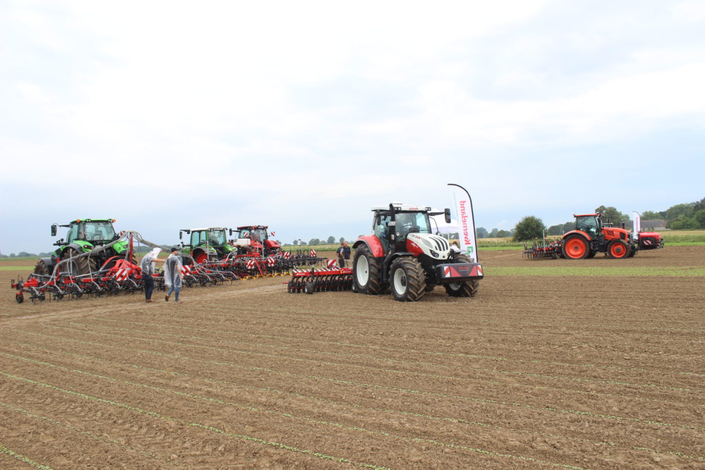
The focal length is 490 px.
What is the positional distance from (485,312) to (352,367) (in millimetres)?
3724

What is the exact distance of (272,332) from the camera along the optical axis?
6.95 meters

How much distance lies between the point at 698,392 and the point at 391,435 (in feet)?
8.43

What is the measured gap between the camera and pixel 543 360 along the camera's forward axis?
16.5ft

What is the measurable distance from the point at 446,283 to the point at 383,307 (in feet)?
4.40

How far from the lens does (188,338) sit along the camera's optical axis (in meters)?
6.68

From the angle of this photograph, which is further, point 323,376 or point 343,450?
point 323,376

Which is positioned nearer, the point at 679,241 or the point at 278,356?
the point at 278,356

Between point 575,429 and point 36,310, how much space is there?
35.0 ft

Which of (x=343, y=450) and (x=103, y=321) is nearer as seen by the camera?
(x=343, y=450)

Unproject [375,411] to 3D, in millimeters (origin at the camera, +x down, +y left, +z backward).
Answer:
(1360, -177, -3764)

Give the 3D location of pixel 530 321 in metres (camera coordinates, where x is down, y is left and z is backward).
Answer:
(1.25, -2.58, -7.10)

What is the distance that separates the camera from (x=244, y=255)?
18250 mm

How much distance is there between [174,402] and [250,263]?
1316cm

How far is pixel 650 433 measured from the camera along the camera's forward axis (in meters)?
3.21

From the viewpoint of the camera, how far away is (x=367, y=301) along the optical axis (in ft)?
32.3

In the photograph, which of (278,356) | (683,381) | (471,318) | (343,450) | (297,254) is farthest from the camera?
(297,254)

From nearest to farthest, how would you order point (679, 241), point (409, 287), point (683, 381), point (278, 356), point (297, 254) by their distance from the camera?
point (683, 381)
point (278, 356)
point (409, 287)
point (297, 254)
point (679, 241)

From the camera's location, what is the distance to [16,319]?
898 cm

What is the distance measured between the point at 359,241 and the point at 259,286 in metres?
4.23

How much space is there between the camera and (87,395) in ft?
14.2

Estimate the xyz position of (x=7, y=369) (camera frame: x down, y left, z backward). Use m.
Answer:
(1.45, 3.71, -5.27)

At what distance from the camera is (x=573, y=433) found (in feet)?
10.7
